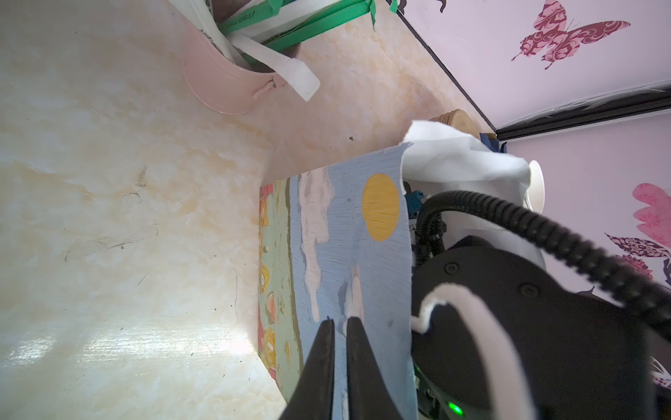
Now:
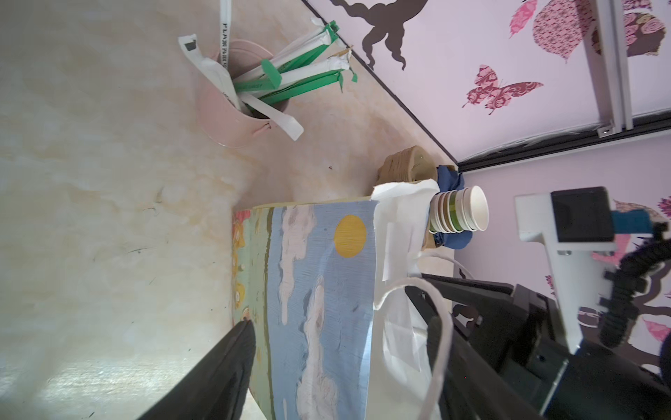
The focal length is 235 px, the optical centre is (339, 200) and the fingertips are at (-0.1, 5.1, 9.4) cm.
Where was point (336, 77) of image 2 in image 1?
[365, 7]
